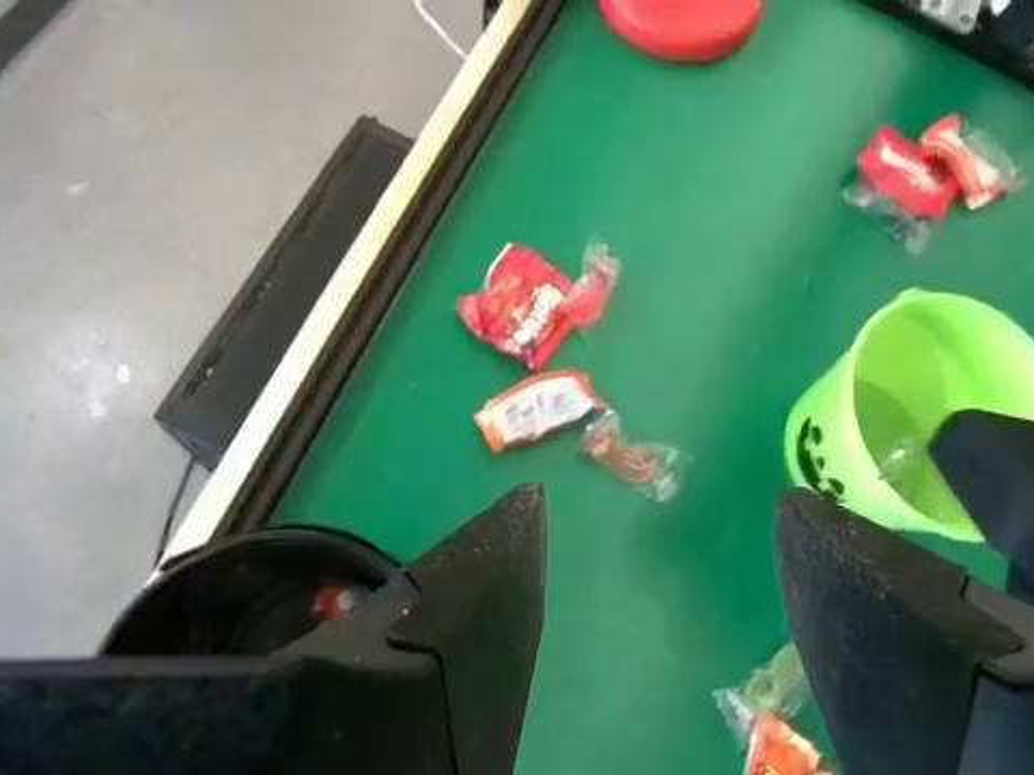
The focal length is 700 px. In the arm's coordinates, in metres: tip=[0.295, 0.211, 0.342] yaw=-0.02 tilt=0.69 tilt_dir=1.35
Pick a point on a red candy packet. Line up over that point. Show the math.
Red candy packet: pixel (531, 308)
Going straight down, the gripper lands at: (530, 602)
Error right in the image ~ -0.007 m
Error up in the image ~ 0.192 m
Image right, in the arm's axes = (cos(yaw), sin(yaw)) = (cos(-0.02), sin(-0.02)) = (1.000, -0.020)
Image up, in the arm's axes = (-sin(yaw), cos(yaw)) = (0.020, 1.000)
Move = error right * image right + error up * image up = -0.007 * (1.000, -0.020) + 0.192 * (0.020, 1.000) = (-0.003, 0.192) m
New position = tip + move = (0.295, 0.211) + (-0.003, 0.192) = (0.292, 0.403) m
Distance to move = sqrt((-0.003)**2 + 0.192**2) = 0.192 m
Already lined up (within 0.02 m)? 0.192 >= 0.02, so no
